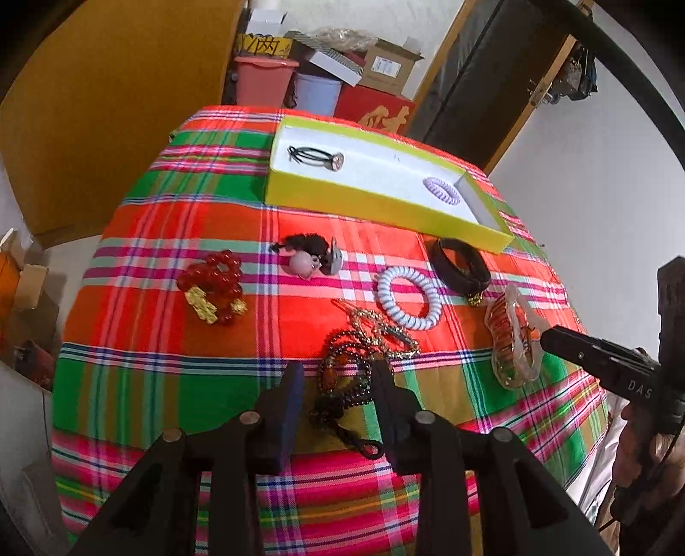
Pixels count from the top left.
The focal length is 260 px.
> Quick one: the spot at [400, 452] or the yellow tray seen at [377, 207], which is farther out from the camera?
yellow tray seen at [377, 207]
> From the camera, how far is the spot at [486, 462], in centimeters? Leave out the unit.
6.1
> Tell me the distance between the camera and the spot at [520, 278]. (in centimeters) Leave out the unit.
27.6
> I want the one farther from the camera, the spot at [179, 301] or the spot at [391, 122].
spot at [391, 122]
> From where this photo was taken, how far away is the spot at [309, 408], in centimeters? Leave out the unit.
12.9
> What's the distance from my viewpoint to the spot at [470, 441], in centimeters? Leave out the unit.
6.9
> Roughly how far is the yellow tray seen at [377, 207] from the spot at [400, 452] in the actual scene, in centimeters? Leave out the unit.
19.7
